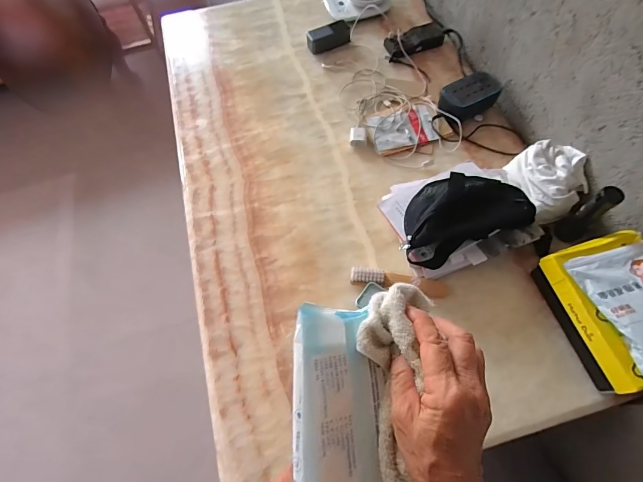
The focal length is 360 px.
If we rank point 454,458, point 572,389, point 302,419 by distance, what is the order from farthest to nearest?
1. point 572,389
2. point 302,419
3. point 454,458

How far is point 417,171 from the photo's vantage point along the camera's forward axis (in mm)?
881

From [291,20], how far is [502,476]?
169.2cm

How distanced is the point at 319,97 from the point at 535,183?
1.981 feet

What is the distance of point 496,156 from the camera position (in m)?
0.890

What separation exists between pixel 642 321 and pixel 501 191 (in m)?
0.323

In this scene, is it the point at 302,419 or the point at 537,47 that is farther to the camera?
the point at 537,47

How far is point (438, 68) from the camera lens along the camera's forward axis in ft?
3.435

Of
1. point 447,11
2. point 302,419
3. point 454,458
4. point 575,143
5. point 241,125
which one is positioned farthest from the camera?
point 447,11

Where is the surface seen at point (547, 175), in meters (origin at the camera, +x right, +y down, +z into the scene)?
(0.492, -0.143, 0.771)

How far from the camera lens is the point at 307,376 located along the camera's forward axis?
0.897 ft

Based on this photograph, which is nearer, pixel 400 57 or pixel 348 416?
pixel 348 416

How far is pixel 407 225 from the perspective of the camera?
0.765 meters

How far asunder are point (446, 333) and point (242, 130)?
84.3cm

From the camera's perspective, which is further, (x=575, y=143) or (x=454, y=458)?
(x=575, y=143)

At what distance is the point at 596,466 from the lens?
801mm

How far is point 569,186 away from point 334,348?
28.53 inches

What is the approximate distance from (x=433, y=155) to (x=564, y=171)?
285 mm

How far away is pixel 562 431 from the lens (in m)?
0.880

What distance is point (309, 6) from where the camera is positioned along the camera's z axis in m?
1.196

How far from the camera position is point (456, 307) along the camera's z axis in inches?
28.13

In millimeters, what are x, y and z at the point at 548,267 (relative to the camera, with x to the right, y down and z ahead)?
(436, 51, 683)

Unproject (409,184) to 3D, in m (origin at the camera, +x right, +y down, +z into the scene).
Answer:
(0.209, -0.135, 0.844)
